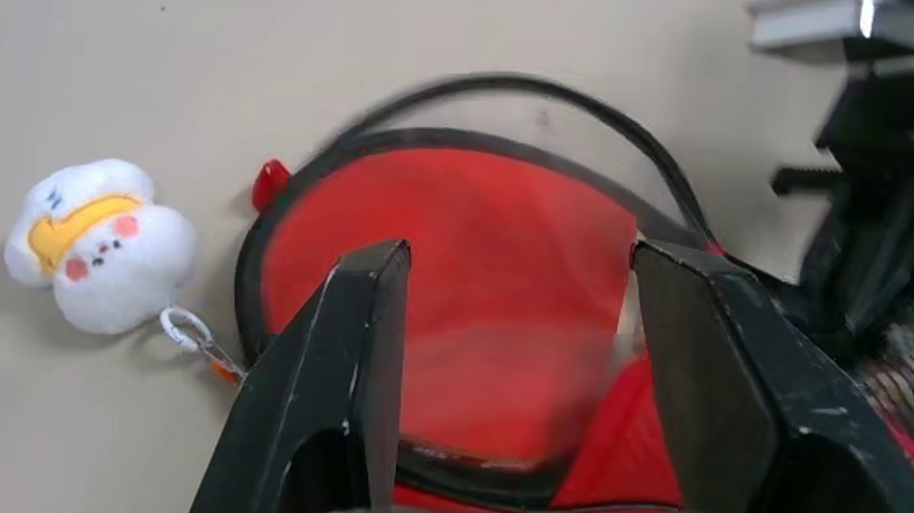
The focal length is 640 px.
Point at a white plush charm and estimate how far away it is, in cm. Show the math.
Location: (90, 236)
Edge pixels: (34, 187), (173, 301)
Apparent size = √((173 - 34)² + (301 - 187)²) = 180 px
Actual size ≈ 6.5 cm
Depth = focal length · actual size / apparent size = 640 · 6.5 / 180 = 23.1 cm
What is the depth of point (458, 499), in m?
0.187
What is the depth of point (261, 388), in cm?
6.5
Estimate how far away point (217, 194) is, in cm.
27.0
